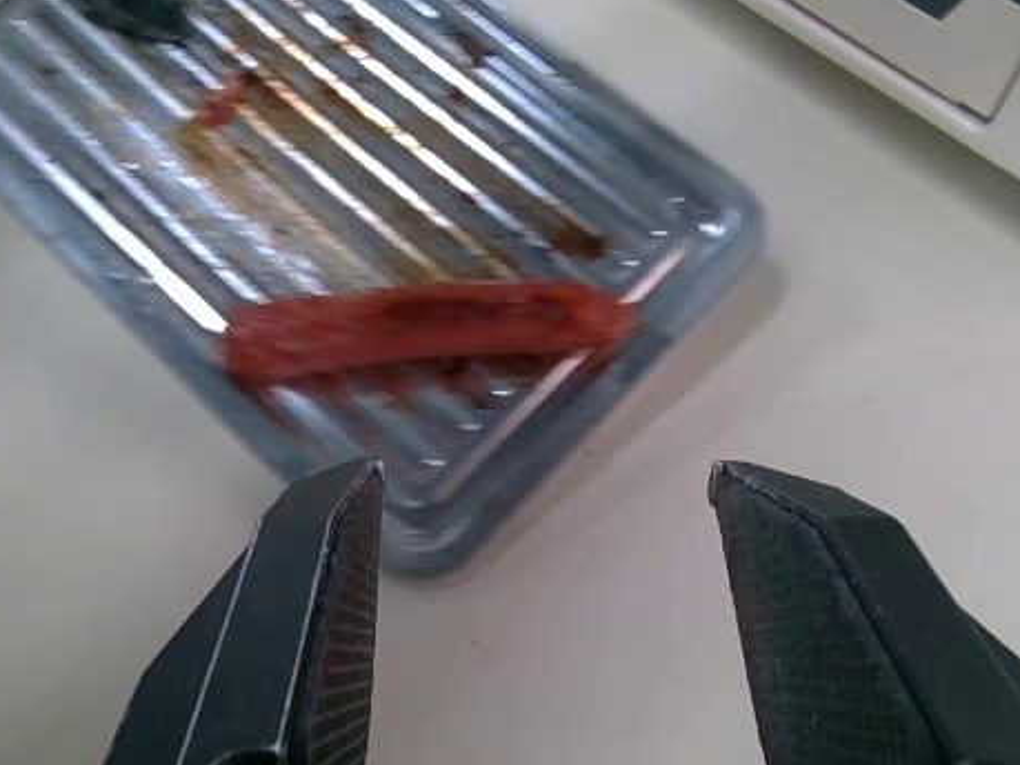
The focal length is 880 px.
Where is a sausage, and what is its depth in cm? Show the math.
Pixel: (425, 328)
Endpoints: (222, 347), (633, 306)
Size in the image = √((633 − 222)² + (347 − 306)²) = 413 px
True size ≈ 11.0 cm
Depth = focal length × true size / size in the image = 880 × 11.0 / 413 = 23.4 cm
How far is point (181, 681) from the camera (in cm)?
6.4
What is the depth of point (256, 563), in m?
0.072
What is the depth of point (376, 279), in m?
0.247
